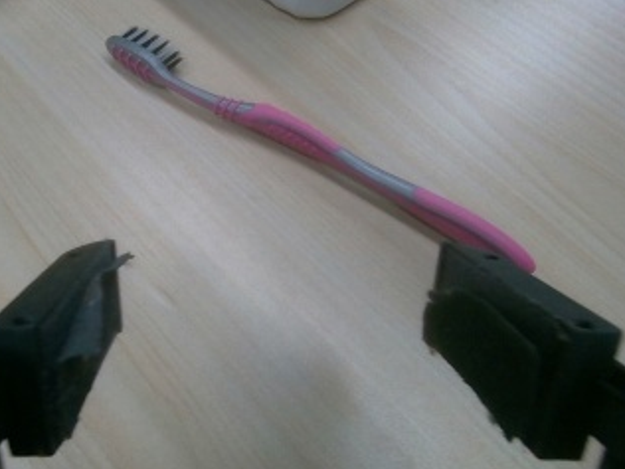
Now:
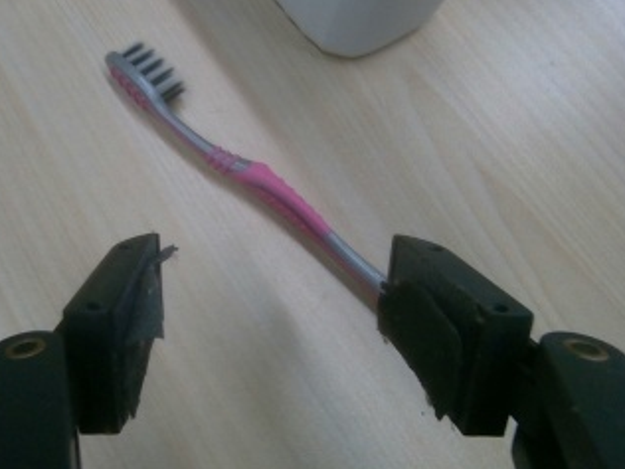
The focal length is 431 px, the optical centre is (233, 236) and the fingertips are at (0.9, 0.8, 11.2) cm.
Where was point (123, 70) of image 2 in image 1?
[124, 47]
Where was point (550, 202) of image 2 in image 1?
[547, 119]
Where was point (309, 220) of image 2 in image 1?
[318, 142]
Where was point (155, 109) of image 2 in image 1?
[159, 75]
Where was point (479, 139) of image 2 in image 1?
[453, 68]
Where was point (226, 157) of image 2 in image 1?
[230, 103]
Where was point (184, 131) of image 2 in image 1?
[189, 89]
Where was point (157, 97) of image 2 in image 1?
[159, 64]
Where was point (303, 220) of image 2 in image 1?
[313, 143]
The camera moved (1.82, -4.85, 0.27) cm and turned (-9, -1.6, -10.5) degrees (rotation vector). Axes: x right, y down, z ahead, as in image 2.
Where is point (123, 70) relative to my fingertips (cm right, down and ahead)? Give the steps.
Match in image 1: (124, 47)
Lens distortion: small
Corrected for the turn = (124, 47) rotated by (9, 1.6, 10.5) degrees = (173, -56)
Shift in y = -56 - 70 = -126 px
Pixels from centre = -56 - 236 = -292 px
Depth = (focal length × move down - pixels from centre × move ahead) / shift = (431 × (-4.85) - (-292) × 0.27) / (-126) = (-2090.35 - (-78.84)) / (-126) = -2011.51 / (-126) = 16.0 cm
Right of the camera = (x - centre x) × depth / focal length = (123 - 233) × 16.0 / 431 = -4.1 cm
Down from the camera = (y - centre y) × depth / focal length = (70 - 236) × 16.0 / 431 = -6.2 cm
Offset = (right, down, depth) - fingertips = (-4.1, -6.2, 16.0) - (0.9, 0.8, 11.2) = (-5.0, -7.0, 4.8) cm
Between the fingers? no
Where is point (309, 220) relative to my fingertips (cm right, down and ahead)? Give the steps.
Match in image 1: (318, 142)
Lens distortion: small
Corrected for the turn = (318, 142) rotated by (9, 1.6, 10.5) degrees = (358, 87)
Shift in y = 87 - 220 = -133 px
Pixels from centre = 87 - 236 = -149 px
Depth = (focal length × move down - pixels from centre × move ahead) / shift = (431 × (-4.85) - (-149) × 0.27) / (-133) = (-2090.35 - (-40.23)) / (-133) = -2050.12 / (-133) = 15.4 cm
Right of the camera = (x - centre x) × depth / focal length = (309 - 233) × 15.4 / 431 = 2.7 cm
Down from the camera = (y - centre y) × depth / focal length = (220 - 236) × 15.4 / 431 = -0.6 cm
Offset = (right, down, depth) - fingertips = (2.7, -0.6, 15.4) - (0.9, 0.8, 11.2) = (1.8, -1.4, 4.2) cm
Between the fingers? no
